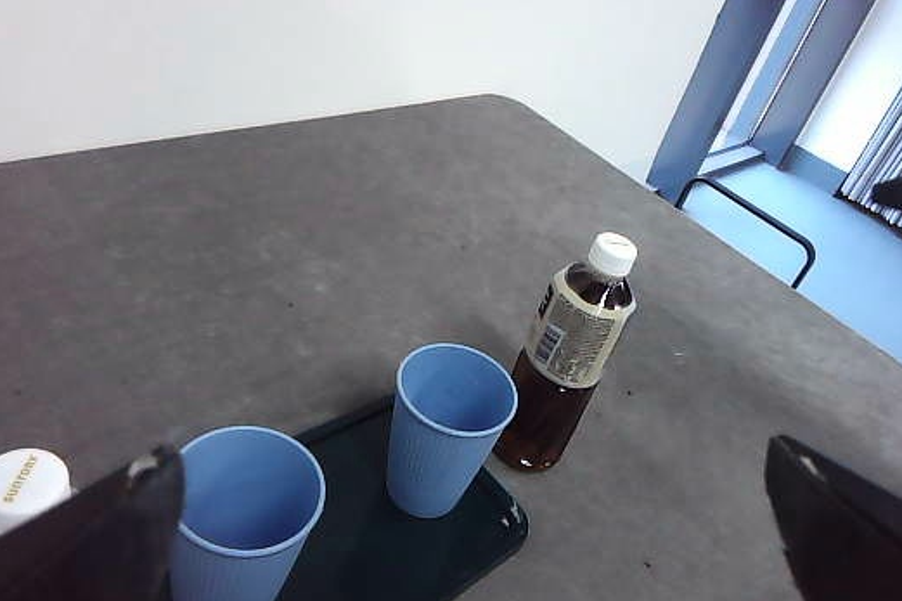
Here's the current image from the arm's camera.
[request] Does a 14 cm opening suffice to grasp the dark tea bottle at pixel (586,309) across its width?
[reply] Yes
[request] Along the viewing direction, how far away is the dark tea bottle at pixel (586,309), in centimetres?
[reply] 54.3 cm
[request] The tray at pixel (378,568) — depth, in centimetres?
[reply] 53.2 cm
